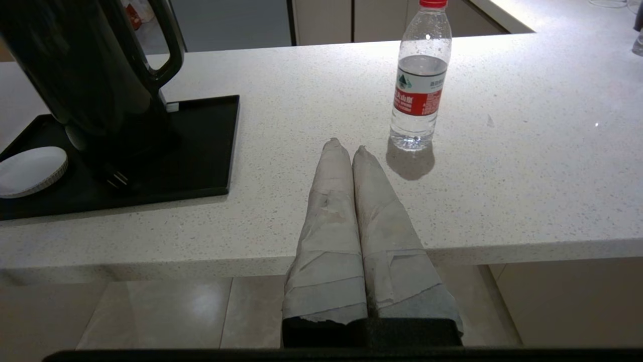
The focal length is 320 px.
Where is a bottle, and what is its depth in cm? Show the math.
Pixel: (425, 47)
Edges: (397, 70), (444, 77)
Apparent size = √((444 - 397)² + (77 - 70)²) = 48 px
Actual size ≈ 5.7 cm
Depth = focal length × actual size / apparent size = 320 × 5.7 / 48 = 38.0 cm
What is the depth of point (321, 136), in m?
0.500
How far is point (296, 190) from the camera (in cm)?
41.9
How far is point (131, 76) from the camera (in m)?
0.419
